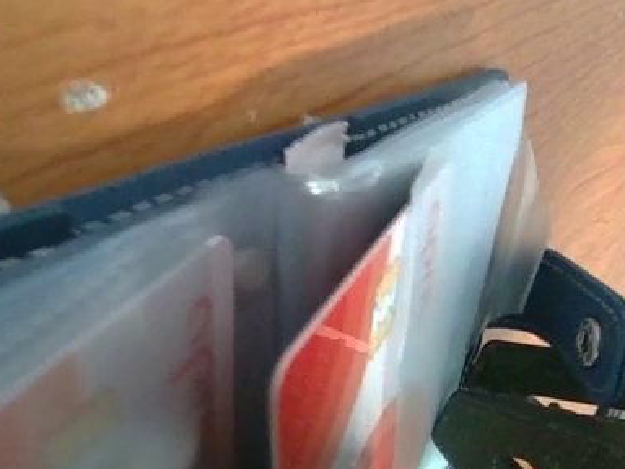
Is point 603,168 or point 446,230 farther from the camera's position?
point 603,168

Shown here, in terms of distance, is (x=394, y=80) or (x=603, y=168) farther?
(x=603, y=168)

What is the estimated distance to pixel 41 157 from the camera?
57 mm

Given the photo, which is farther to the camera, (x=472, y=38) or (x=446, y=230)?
(x=472, y=38)

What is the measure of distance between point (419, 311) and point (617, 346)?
47 mm

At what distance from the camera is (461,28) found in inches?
4.57

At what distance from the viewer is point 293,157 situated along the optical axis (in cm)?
7.8

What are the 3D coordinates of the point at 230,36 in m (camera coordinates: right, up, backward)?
(-0.009, 0.022, -0.072)

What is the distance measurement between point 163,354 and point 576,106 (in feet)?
0.526

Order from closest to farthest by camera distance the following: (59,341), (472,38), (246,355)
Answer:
(59,341) → (246,355) → (472,38)

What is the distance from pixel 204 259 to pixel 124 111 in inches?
0.66

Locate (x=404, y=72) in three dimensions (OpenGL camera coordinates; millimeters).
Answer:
(15, 26, -104)

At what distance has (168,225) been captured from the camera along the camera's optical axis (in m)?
0.065

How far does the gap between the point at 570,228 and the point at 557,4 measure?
88 millimetres

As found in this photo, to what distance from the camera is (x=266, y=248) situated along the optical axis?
0.075 metres

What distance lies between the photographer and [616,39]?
20.2cm

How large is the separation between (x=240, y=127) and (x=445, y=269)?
44 millimetres

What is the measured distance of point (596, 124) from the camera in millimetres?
209

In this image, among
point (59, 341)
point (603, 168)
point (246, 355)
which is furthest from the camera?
point (603, 168)

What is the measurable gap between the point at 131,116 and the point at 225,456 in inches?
1.67

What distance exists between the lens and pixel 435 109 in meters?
0.103

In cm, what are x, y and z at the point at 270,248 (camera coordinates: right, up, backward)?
(-0.5, -0.2, -7.5)

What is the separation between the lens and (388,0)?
0.313ft
